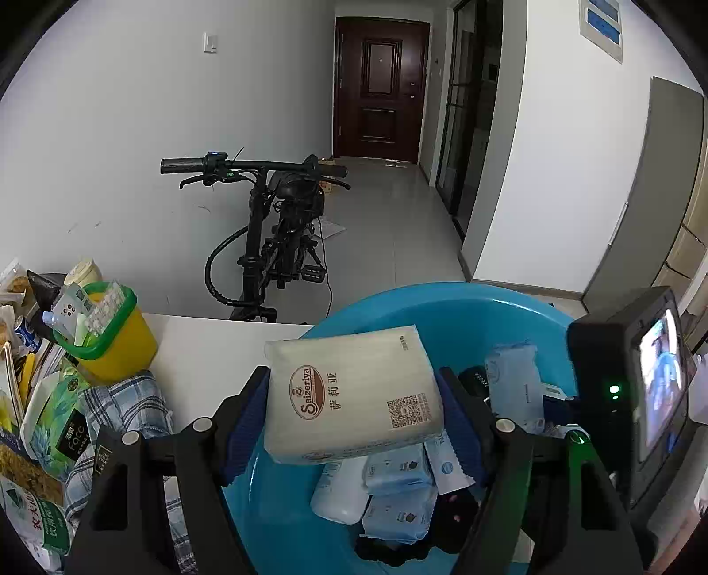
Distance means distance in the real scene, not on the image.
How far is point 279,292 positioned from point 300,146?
1.385 meters

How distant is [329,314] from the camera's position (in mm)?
1332

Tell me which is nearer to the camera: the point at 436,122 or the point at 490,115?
the point at 490,115

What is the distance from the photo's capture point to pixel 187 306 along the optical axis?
0.855 meters

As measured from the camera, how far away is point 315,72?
1.956m

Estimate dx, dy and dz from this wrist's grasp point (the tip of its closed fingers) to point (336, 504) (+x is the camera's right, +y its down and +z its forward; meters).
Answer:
(-0.012, 0.104, 0.015)

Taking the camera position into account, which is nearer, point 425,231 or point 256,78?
point 256,78

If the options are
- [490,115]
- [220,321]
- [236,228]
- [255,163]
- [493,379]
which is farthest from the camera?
[490,115]

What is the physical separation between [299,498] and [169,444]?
0.402 feet

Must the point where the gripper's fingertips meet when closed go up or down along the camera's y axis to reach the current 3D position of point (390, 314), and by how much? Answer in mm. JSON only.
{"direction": "up", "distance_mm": 22}

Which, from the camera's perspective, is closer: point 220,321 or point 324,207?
point 220,321

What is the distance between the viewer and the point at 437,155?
2630mm

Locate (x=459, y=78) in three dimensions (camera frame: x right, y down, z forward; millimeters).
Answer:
(952, -1972, 1692)

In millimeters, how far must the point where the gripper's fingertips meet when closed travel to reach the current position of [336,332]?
62

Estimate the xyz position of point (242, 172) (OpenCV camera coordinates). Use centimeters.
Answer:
(-24.7, -28.3, 52.4)

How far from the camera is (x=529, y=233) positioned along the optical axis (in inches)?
49.16

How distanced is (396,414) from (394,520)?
101mm

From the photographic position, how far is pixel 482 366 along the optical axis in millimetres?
227

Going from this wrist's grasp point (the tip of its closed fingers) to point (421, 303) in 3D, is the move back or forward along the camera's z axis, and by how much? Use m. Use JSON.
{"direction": "forward", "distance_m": 0.088}

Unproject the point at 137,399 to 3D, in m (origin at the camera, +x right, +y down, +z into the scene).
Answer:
(-0.210, 0.098, 0.188)

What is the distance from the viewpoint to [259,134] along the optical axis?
48.43 inches

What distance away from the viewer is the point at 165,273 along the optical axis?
71.8 cm

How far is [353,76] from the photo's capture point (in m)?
2.719

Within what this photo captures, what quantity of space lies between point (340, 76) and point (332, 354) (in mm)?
3966

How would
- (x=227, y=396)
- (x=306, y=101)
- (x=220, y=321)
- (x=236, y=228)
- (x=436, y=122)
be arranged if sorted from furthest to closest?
(x=436, y=122)
(x=306, y=101)
(x=236, y=228)
(x=220, y=321)
(x=227, y=396)

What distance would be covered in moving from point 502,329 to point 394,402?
6.75 inches

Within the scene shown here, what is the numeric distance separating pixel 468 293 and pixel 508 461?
189mm
